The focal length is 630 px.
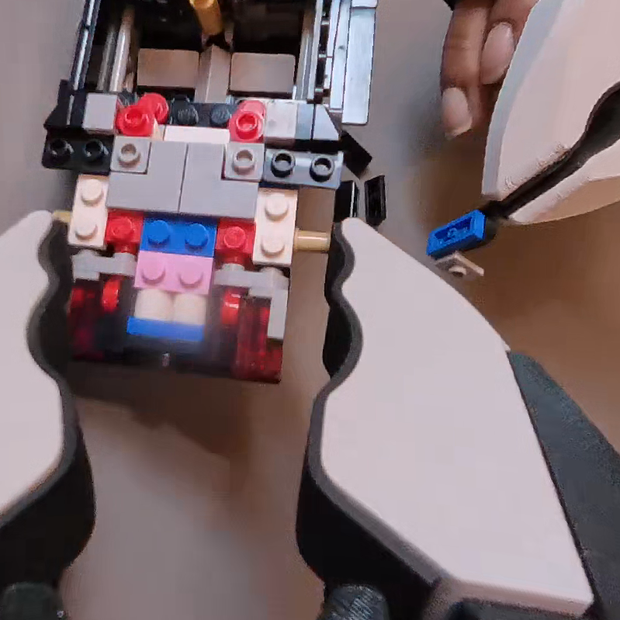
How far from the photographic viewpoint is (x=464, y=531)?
0.235 feet

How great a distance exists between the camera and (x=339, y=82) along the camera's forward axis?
0.479 feet

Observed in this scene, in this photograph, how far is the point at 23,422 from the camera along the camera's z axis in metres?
0.074

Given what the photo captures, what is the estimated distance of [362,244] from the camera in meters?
0.117

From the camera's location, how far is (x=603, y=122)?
0.185 metres

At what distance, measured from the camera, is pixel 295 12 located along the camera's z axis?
14.6 centimetres

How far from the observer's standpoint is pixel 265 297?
0.421ft

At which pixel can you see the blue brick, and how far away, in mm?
[459, 237], 173 mm

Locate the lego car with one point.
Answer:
(206, 102)
